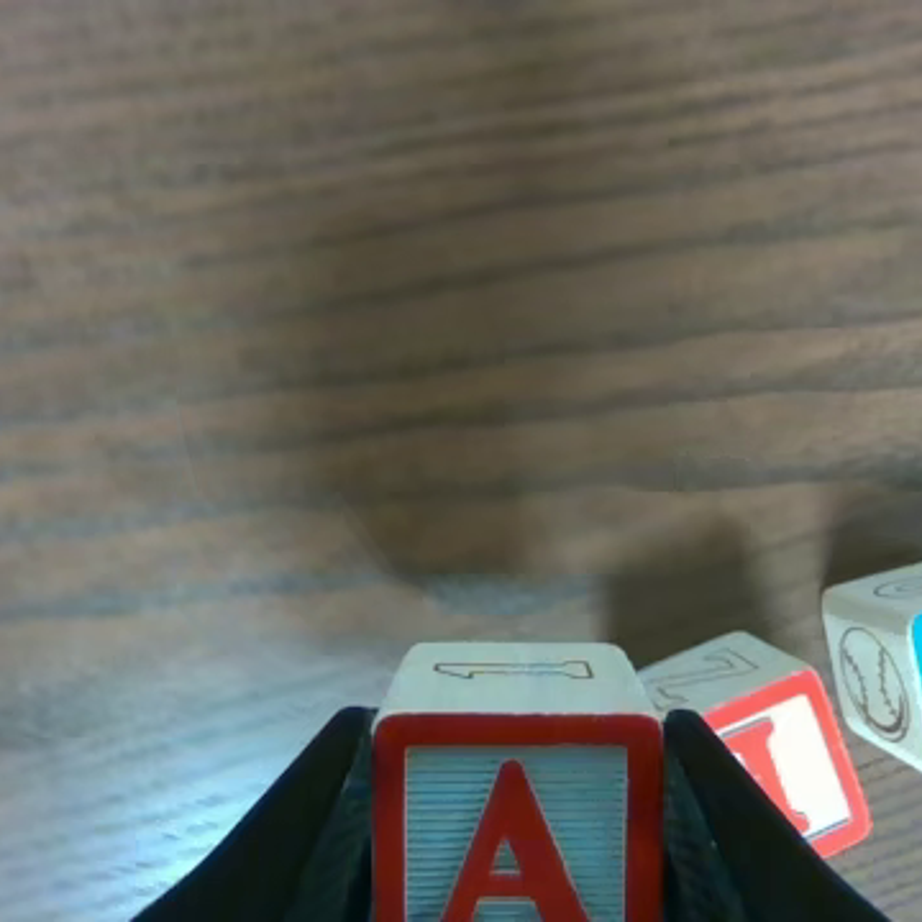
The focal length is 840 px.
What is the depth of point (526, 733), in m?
0.083
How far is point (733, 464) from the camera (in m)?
0.161
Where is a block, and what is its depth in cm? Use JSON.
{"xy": [518, 731], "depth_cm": 8.3}
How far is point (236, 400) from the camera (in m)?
0.149
